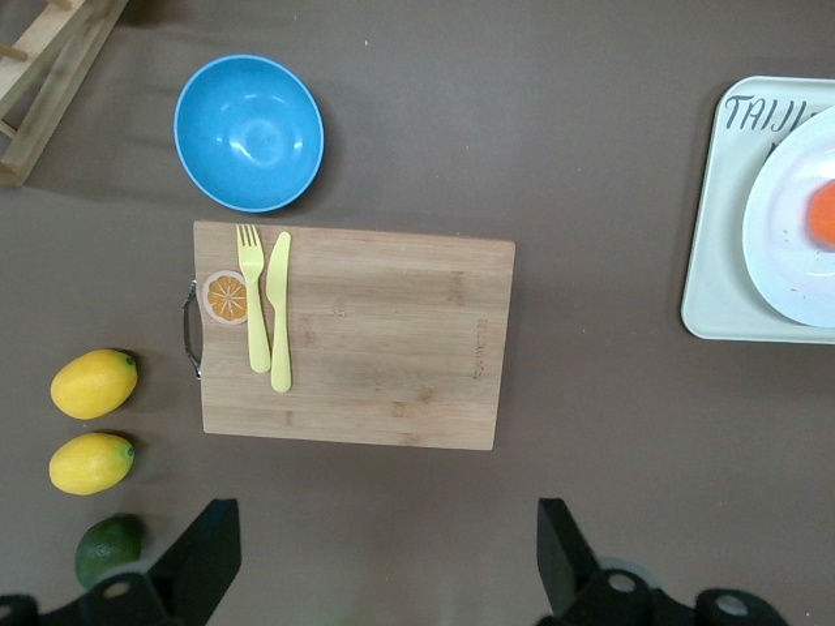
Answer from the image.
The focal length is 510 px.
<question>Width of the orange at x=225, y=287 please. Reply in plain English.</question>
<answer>The orange at x=225, y=287 is roughly 4.6 cm across.</answer>
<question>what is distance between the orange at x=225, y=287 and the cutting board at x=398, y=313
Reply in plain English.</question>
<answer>Between the orange at x=225, y=287 and the cutting board at x=398, y=313, the distance is 18.1 cm.</answer>
